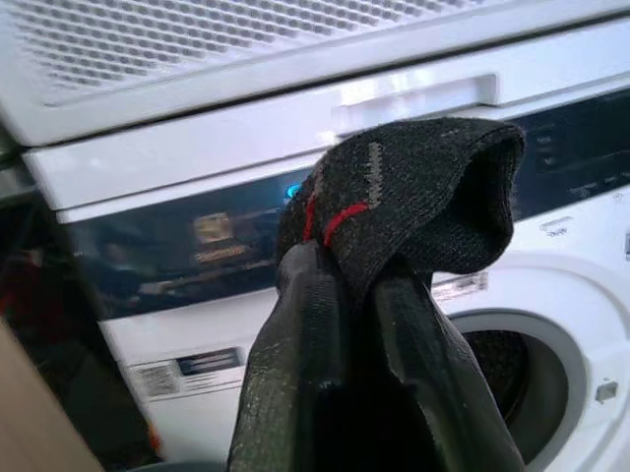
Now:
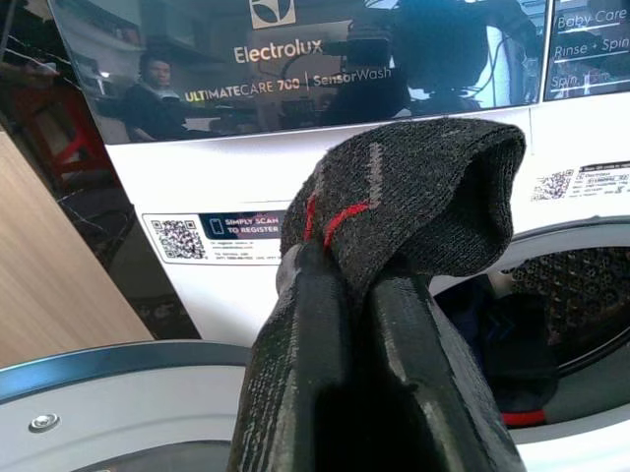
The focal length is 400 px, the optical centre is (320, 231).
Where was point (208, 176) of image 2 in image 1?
[180, 332]
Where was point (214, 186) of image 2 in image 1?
[184, 338]
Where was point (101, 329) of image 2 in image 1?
out of view
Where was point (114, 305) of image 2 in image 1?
[83, 458]
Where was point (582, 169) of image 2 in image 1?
hidden
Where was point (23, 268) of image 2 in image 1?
out of view
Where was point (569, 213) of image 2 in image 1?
hidden
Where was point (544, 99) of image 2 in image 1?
hidden
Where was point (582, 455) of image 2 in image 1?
out of view
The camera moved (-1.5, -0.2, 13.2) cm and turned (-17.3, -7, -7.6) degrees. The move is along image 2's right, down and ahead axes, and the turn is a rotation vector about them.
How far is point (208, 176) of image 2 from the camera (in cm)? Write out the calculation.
In image 1: (180, 332)
Lens distortion: small
Without the rotation = (180, 332) rotated by (17.3, 7, 7.6) degrees = (232, 193)
Shift in x = 232 - 208 = 24 px
Pixels from centre = 232 - 320 = -88 px
Depth = (focal length × move right - pixels from centre × move ahead) / shift = (400 × (-1.5) - (-88) × 13.2) / 24 = (-600 - (-1161.6)) / 24 = 561.6 / 24 = 23.4 cm
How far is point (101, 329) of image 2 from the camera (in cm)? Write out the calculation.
In image 1: out of view, so can't triangulate
Depth by eye ≈ 54.0 cm
